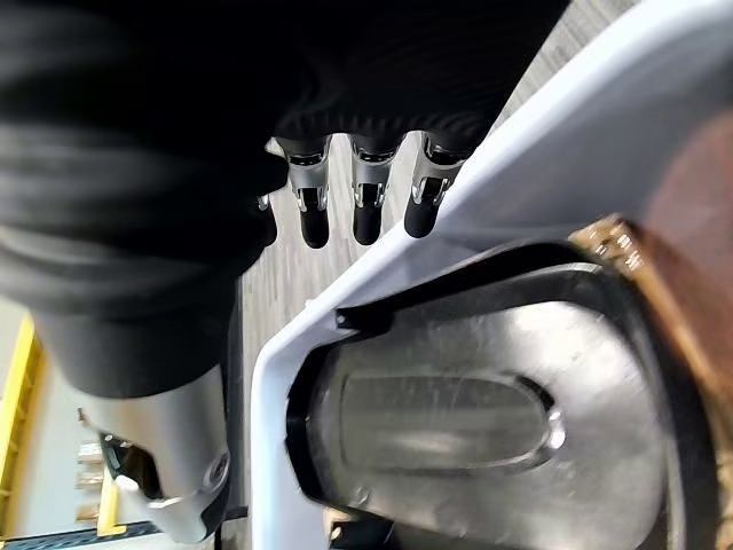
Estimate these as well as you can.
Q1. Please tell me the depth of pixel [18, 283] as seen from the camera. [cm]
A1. about 5 cm

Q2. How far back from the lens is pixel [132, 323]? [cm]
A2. about 6 cm

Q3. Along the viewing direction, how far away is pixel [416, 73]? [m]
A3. about 0.06 m

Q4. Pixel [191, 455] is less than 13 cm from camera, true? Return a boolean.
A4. true

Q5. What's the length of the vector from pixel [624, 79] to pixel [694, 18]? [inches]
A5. about 1 in

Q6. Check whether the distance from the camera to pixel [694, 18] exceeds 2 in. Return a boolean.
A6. true

